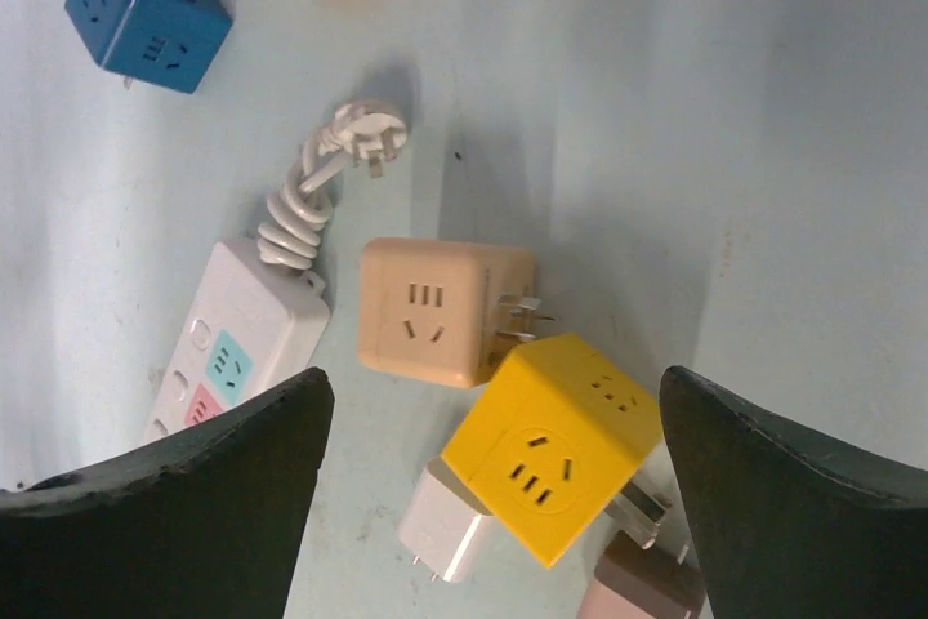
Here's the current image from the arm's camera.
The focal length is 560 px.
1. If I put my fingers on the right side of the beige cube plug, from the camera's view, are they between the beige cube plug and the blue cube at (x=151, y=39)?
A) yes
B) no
B)
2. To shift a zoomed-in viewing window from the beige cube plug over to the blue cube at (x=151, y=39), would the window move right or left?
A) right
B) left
B)
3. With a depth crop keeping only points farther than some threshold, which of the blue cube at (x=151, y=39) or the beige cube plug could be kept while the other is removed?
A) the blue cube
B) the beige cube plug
A)
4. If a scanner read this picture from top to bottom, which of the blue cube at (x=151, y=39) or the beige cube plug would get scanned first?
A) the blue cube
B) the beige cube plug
A)
